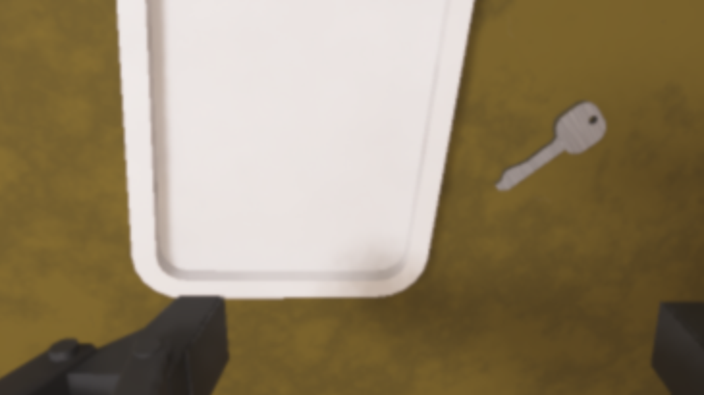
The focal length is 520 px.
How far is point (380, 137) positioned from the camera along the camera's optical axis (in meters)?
0.20

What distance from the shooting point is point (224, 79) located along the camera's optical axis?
0.18m

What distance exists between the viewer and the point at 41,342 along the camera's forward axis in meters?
0.23

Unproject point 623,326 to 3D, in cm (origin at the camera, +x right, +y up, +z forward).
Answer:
(14.0, -6.6, 26.2)

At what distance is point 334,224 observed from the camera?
212mm

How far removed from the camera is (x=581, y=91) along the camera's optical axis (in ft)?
0.65

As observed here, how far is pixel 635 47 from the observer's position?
191 mm

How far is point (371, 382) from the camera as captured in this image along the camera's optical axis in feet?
0.85

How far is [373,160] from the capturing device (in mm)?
200

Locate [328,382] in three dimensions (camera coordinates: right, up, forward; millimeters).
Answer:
(-10, -86, 256)
